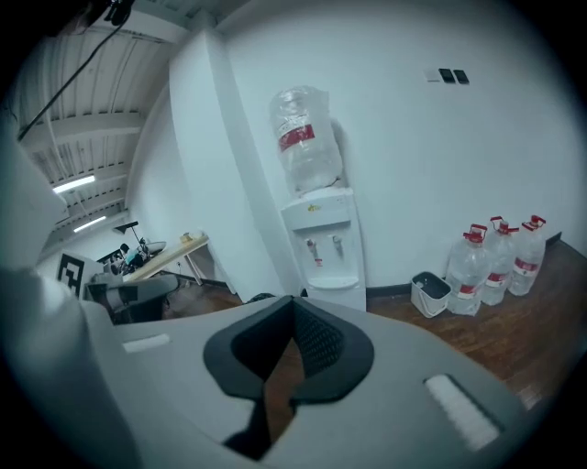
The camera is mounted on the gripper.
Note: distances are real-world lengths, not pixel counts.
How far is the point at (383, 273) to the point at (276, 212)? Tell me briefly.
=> Straight line: 841 mm.
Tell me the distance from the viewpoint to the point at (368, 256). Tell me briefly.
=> Depth: 818 mm.
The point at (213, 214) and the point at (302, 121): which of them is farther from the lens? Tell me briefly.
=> The point at (213, 214) is the more distant one.
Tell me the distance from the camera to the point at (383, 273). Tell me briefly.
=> 817 mm from the camera.
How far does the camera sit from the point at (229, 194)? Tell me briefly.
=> The camera is 742 mm from the point at (229, 194).
